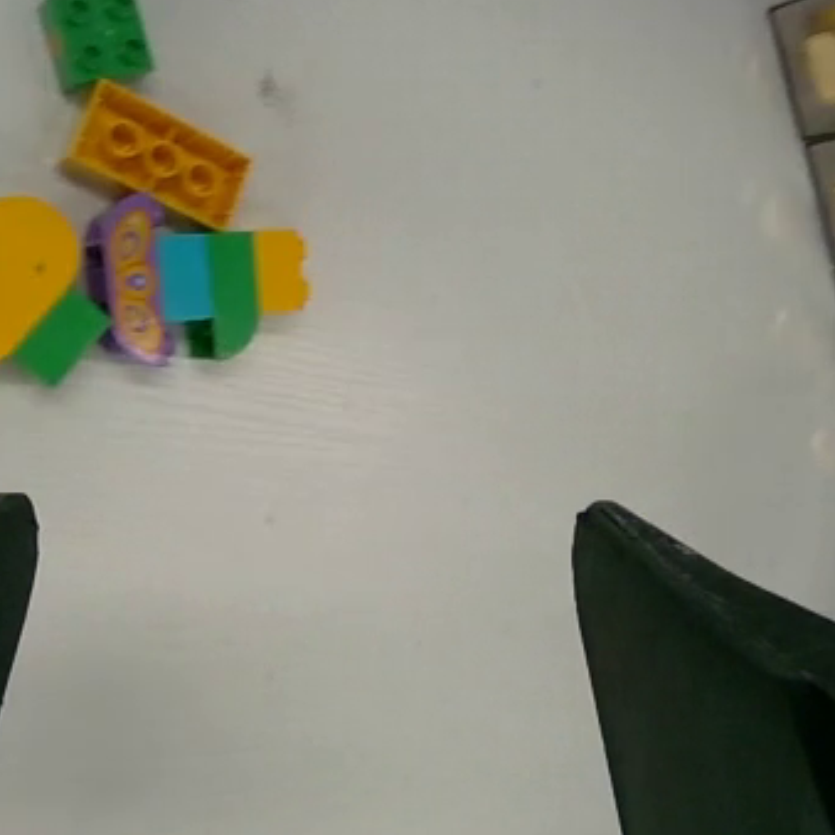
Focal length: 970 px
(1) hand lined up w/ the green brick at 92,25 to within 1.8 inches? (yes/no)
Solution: no
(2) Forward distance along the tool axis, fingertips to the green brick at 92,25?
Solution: I'd say 23.8 centimeters.
